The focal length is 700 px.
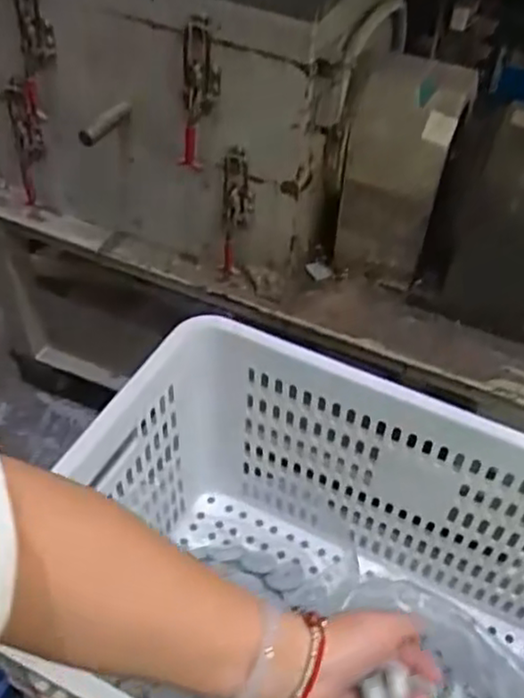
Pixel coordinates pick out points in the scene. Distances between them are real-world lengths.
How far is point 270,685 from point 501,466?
36.7 cm

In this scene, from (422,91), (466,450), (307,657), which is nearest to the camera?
(307,657)

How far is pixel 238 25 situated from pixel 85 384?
29.56 inches

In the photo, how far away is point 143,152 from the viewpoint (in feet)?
3.560

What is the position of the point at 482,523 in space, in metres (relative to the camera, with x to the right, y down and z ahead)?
(0.236, 0.187, 0.736)

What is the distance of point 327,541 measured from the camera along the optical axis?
876mm

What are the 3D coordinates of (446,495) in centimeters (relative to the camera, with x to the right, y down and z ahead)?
(19.7, 15.7, 73.8)

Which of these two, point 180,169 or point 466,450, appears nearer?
point 466,450

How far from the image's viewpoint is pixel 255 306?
98.9 centimetres

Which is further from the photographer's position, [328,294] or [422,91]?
[328,294]

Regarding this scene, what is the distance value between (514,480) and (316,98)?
49.1 centimetres

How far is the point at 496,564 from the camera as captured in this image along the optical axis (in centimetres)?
77.4

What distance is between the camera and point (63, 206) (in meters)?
1.072

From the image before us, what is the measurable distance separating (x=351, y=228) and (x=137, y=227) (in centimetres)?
31.3

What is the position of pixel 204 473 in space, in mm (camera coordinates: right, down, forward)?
(-71, 153, 863)

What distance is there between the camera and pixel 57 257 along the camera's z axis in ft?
4.937

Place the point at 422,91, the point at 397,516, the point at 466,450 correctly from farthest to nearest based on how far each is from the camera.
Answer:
the point at 422,91
the point at 397,516
the point at 466,450

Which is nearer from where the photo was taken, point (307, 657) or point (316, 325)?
point (307, 657)

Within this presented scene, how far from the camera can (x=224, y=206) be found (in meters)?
0.939

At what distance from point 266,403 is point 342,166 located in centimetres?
37.7

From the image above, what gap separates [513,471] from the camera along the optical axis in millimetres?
666

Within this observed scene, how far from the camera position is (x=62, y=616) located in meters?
0.332

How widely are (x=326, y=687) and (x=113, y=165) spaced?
29.23 inches
